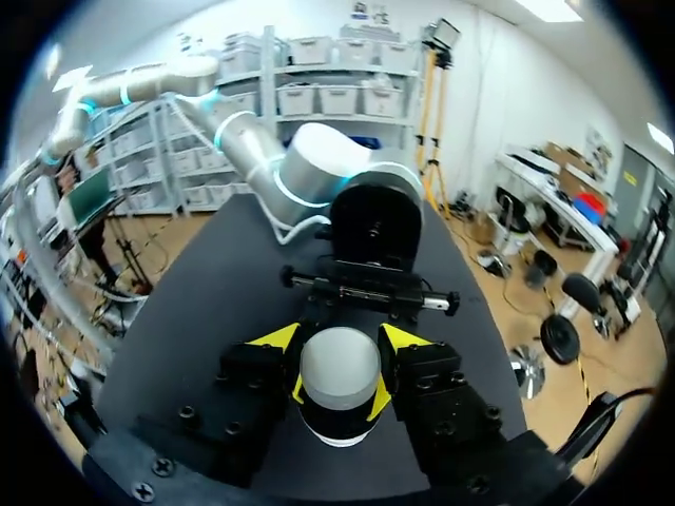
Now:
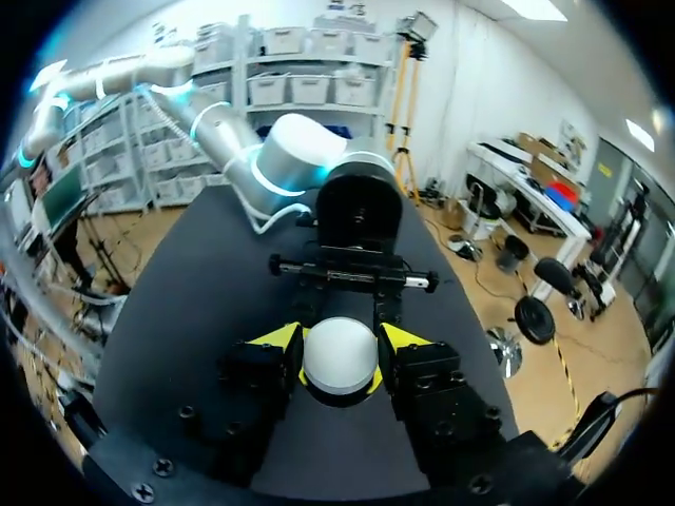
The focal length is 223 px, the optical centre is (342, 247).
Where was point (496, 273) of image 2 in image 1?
[524, 290]
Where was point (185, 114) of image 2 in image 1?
[209, 123]
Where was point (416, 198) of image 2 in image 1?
[445, 211]
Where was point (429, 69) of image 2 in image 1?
[456, 78]
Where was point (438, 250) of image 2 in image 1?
[465, 266]
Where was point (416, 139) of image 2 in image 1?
[445, 151]
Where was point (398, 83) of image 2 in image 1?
[426, 94]
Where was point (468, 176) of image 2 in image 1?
[498, 189]
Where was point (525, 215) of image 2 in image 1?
[554, 229]
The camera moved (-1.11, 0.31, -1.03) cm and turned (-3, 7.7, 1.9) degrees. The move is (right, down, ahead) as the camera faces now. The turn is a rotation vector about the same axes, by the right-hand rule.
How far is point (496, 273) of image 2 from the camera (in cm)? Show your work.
In image 1: (524, 290)
Lens distortion: too large to triangulate
Depth by eye ≈ 155.8 cm
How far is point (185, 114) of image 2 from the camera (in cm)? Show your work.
In image 1: (209, 123)
Lens distortion: too large to triangulate
Depth by eye ≈ 29.2 cm
